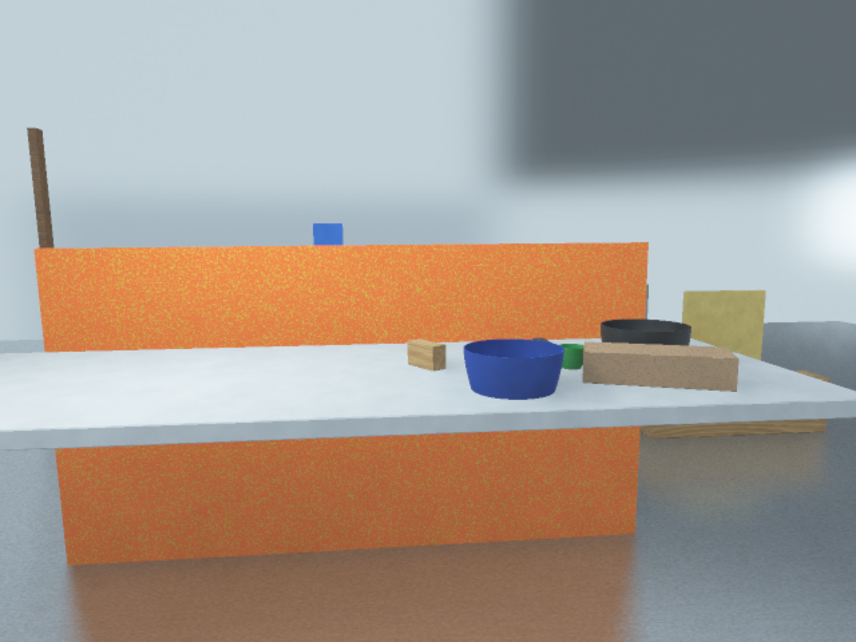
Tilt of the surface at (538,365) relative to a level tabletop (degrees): 83
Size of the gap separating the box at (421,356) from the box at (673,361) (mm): 256
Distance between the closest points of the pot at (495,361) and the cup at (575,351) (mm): 95
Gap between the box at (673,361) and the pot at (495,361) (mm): 47
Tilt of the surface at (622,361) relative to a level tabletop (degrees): 90
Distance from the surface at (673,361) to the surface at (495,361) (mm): 310
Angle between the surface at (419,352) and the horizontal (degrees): 89
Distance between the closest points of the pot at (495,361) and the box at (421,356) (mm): 99
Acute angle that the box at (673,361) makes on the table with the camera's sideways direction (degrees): 16
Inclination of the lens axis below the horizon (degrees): 8
